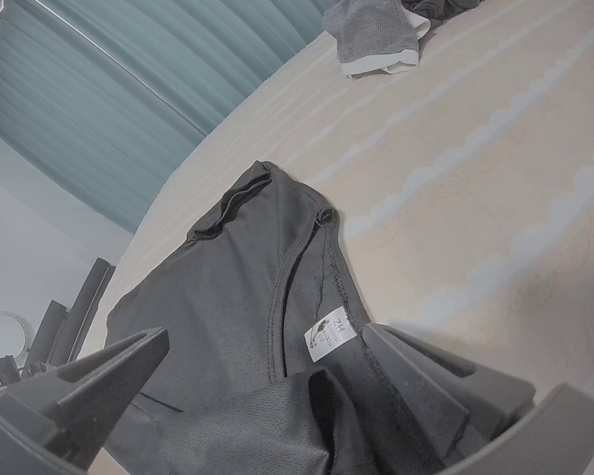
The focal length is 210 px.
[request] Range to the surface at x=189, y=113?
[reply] 1277 mm, roughly.
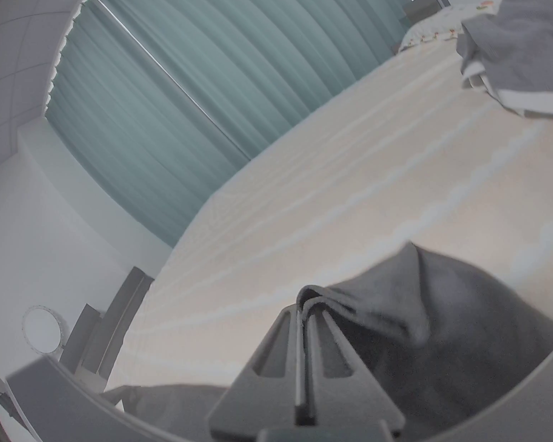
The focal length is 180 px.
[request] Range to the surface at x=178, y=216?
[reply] 1906 mm, roughly.
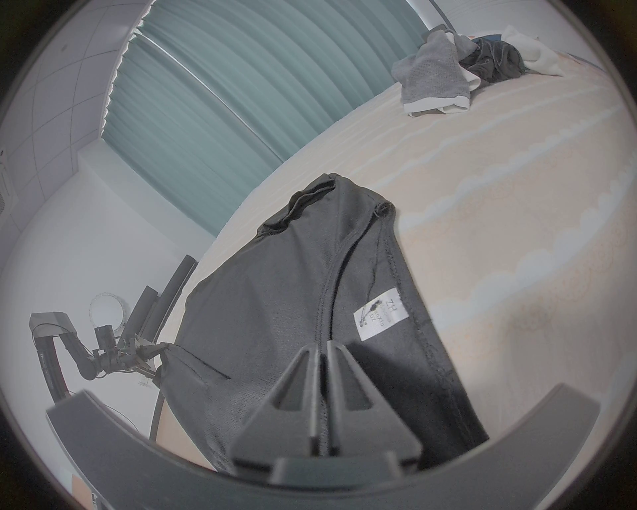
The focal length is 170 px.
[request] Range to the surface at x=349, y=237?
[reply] 147 mm, roughly.
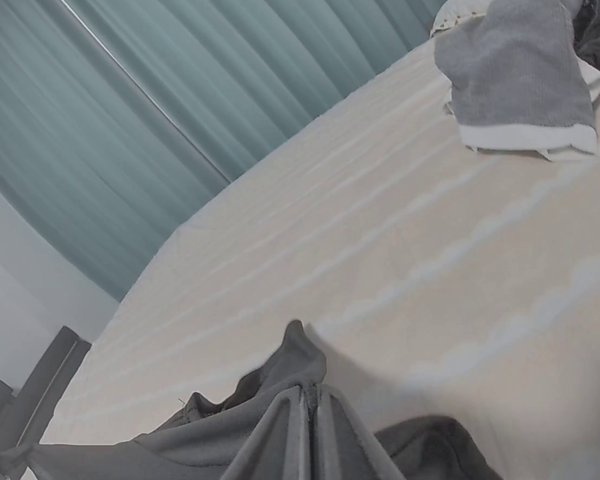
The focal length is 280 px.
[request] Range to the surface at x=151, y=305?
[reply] 649 mm, roughly.
